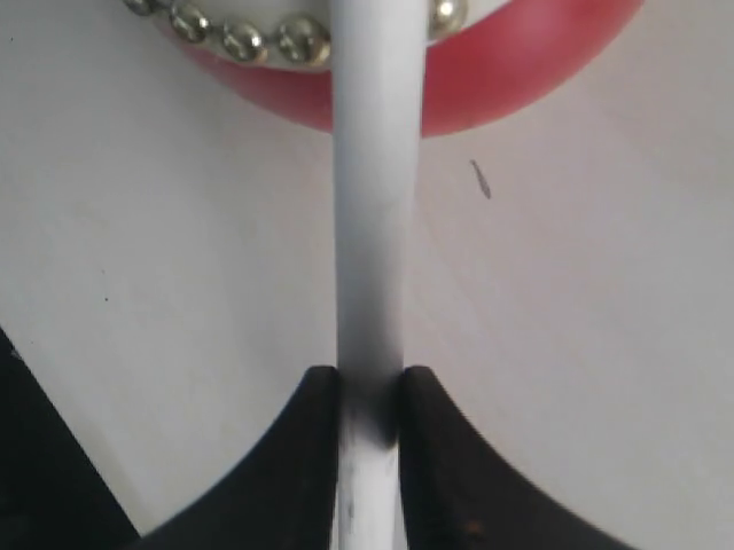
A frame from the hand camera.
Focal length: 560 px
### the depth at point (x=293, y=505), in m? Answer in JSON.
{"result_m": 0.07}

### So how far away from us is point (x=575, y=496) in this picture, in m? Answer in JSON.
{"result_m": 0.19}

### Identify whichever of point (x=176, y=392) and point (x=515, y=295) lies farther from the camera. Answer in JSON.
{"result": "point (x=176, y=392)"}

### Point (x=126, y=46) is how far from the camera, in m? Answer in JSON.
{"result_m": 0.24}

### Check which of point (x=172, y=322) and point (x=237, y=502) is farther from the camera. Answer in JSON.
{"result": "point (x=172, y=322)"}

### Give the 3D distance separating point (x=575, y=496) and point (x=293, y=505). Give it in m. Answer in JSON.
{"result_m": 0.15}

